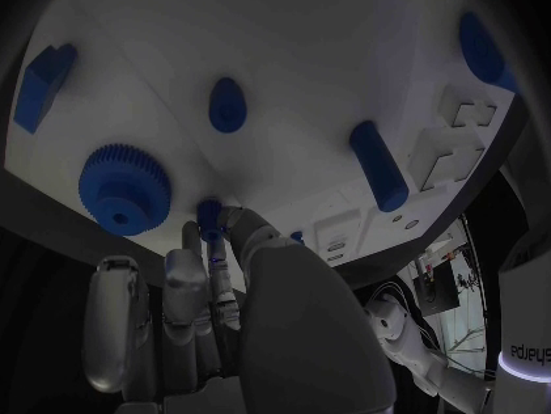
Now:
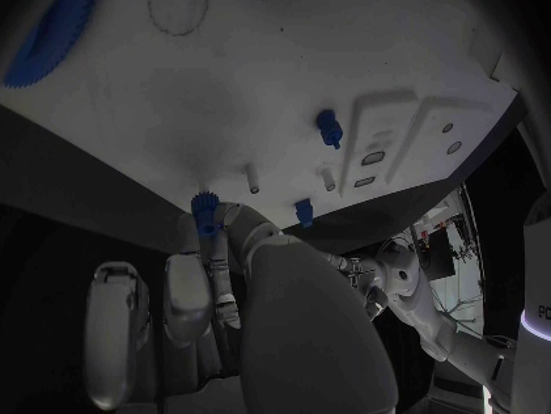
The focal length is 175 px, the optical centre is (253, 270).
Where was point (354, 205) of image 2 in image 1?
[335, 266]
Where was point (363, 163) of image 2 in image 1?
[329, 250]
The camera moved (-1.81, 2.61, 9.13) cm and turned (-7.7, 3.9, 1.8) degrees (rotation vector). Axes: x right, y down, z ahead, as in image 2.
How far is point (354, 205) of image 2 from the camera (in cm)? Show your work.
In image 1: (335, 266)
Lens distortion: too large to triangulate
Estimated depth: about 23.9 cm
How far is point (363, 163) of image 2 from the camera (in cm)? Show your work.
In image 1: (329, 250)
Lens distortion: too large to triangulate
Estimated depth: about 13.5 cm
